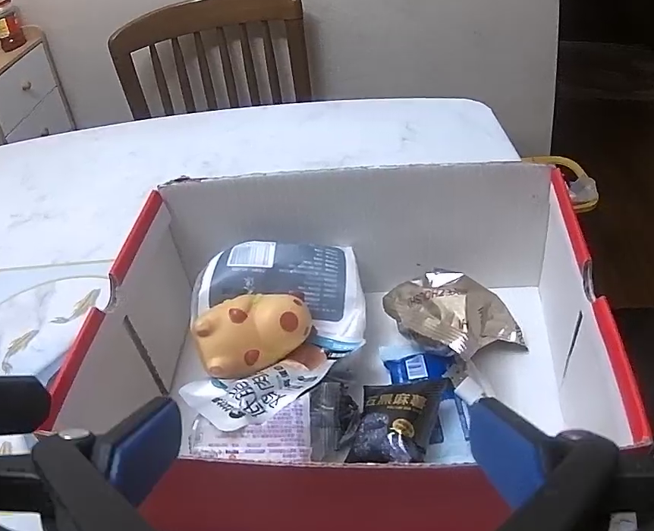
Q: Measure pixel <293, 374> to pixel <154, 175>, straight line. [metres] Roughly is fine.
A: 0.38 m
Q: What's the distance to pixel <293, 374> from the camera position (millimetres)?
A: 341 mm
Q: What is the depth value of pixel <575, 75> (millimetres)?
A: 2436 mm
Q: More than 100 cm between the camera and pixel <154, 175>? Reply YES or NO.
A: NO
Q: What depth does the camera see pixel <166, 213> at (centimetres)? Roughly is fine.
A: 40 cm
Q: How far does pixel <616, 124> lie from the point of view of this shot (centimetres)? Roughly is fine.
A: 210 cm
